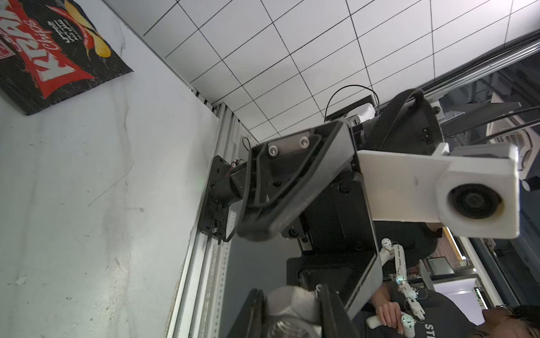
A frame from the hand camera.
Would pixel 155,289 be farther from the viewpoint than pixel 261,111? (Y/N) N
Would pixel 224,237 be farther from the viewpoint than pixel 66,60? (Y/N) Y
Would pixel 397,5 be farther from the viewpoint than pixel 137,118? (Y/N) Y
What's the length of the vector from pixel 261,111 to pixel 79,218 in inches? 20.7
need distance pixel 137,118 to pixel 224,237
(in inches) 11.1
